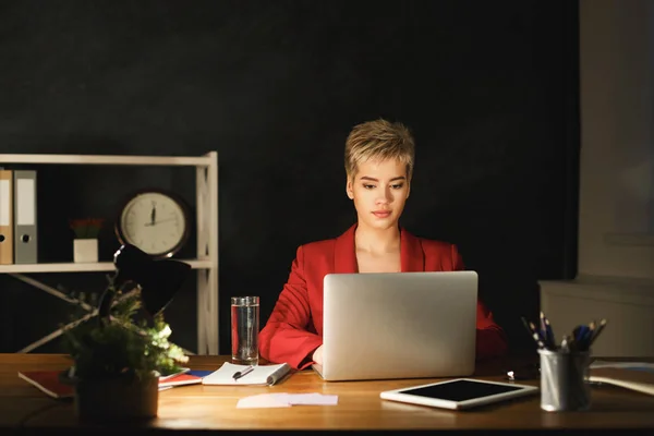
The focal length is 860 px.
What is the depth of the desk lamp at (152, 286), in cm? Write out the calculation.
Endpoints: (129, 244), (105, 318)
Physical size ≈ 16.6 cm
Apparent size = √((129 - 105)² + (318 - 244)²) = 78 px
Depth = focal length · physical size / apparent size = 860 · 16.6 / 78 = 183.0 cm
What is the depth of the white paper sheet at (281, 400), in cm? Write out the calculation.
Endpoints: (238, 401), (338, 398)
Physical size ≈ 21.1 cm
Apparent size = √((338 - 238)² + (401 - 398)²) = 100 px
Depth = focal length · physical size / apparent size = 860 · 21.1 / 100 = 181.5 cm
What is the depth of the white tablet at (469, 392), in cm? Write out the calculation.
Endpoints: (380, 394), (534, 393)
Physical size ≈ 32.8 cm
Apparent size = √((534 - 380)² + (394 - 393)²) = 154 px
Depth = focal length · physical size / apparent size = 860 · 32.8 / 154 = 183.2 cm
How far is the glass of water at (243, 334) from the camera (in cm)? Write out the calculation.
Endpoints: (244, 296), (244, 365)
Physical size ≈ 18.2 cm
Apparent size = 365 - 296 = 69 px
Depth = focal length · physical size / apparent size = 860 · 18.2 / 69 = 226.8 cm
